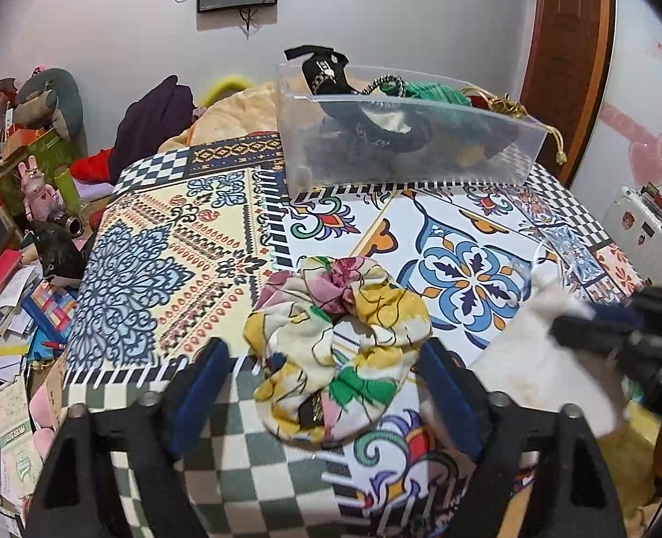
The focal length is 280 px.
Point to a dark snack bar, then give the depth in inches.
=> not in frame
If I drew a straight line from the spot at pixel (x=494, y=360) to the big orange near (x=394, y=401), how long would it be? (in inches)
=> can't see any big orange
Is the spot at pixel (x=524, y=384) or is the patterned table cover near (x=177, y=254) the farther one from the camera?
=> the patterned table cover near (x=177, y=254)
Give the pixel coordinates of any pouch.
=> (x=537, y=337)
